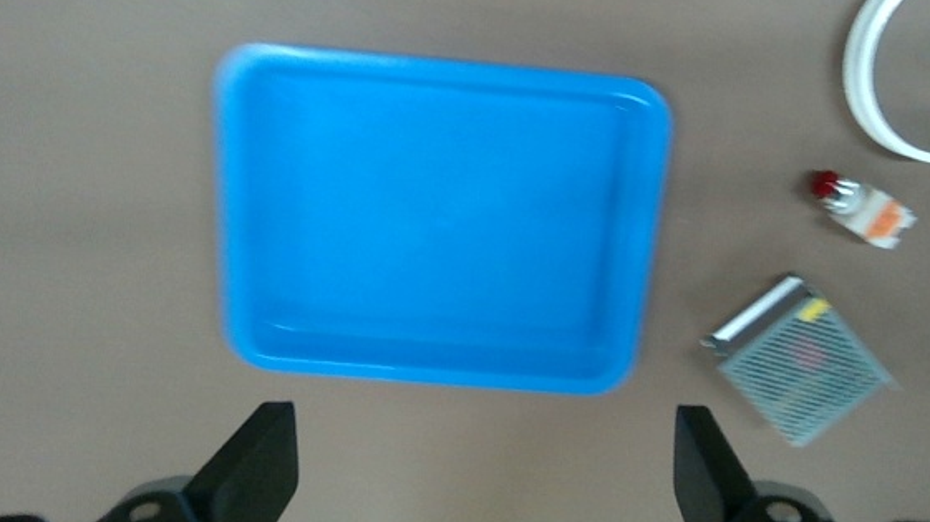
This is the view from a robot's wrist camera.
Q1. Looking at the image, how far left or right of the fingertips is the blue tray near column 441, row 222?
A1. 0.059 m left, roughly.

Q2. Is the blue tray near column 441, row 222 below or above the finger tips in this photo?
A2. The blue tray near column 441, row 222 appears above the finger tips in the photo.

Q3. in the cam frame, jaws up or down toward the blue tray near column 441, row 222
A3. Nudge it up.

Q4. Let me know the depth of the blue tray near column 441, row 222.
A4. Its depth is about 0.523 m.

